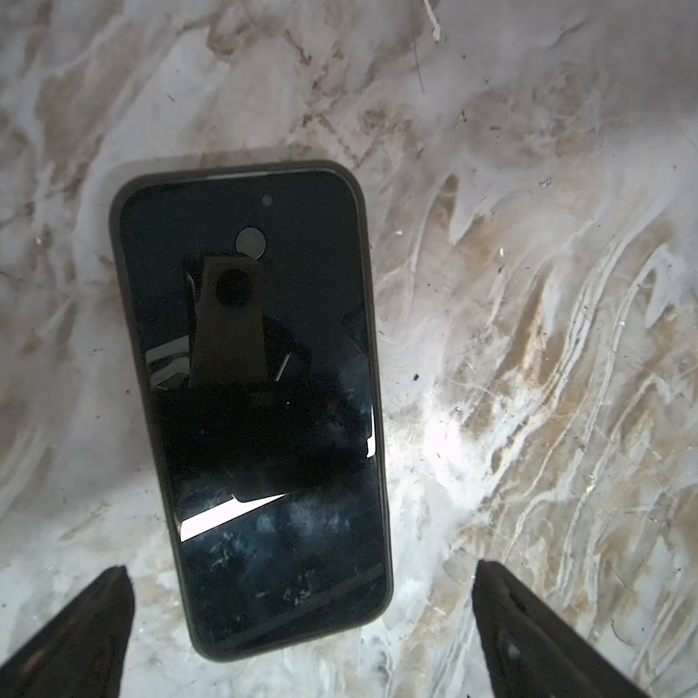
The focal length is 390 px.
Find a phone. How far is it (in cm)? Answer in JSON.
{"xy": [240, 248], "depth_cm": 11.7}
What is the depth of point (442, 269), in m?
0.140
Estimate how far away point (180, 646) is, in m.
0.144
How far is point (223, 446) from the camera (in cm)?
12.7
